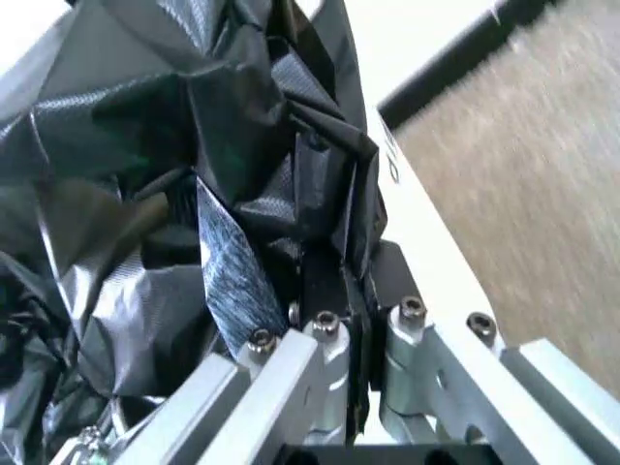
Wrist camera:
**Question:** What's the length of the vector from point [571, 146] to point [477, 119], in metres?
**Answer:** 0.121 metres

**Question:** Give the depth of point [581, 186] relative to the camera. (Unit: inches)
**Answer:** 12.2 inches

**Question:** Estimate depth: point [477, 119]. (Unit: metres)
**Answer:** 0.432 metres

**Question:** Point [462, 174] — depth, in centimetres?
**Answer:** 42.0 centimetres

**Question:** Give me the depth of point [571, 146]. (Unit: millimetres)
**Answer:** 331 millimetres

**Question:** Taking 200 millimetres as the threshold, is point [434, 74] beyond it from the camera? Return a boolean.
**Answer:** true

